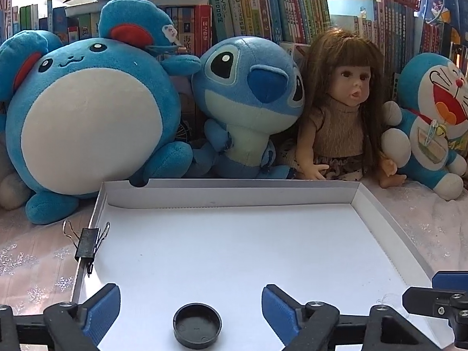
What's the round black plastic cap located at <197, 326>'s width (cm)? A rough figure will do. Tell me briefly. 3 cm wide.
Depth of the round black plastic cap located at <197, 326> from the viewer (cm)? A rough figure will do. Tell me briefly. Around 20 cm.
